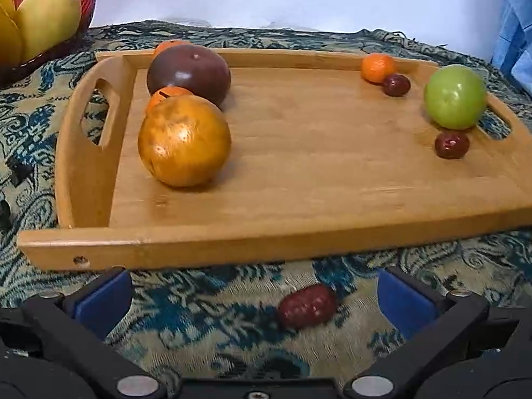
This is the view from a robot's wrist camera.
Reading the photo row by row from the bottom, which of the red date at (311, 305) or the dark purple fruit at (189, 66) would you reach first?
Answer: The red date.
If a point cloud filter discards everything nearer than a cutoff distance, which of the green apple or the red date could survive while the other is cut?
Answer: The green apple.
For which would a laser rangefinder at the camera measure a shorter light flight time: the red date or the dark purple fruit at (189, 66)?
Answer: The red date.
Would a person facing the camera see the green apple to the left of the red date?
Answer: Yes.
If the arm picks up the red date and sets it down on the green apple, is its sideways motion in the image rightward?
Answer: Yes.
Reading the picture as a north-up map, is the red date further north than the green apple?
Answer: No.
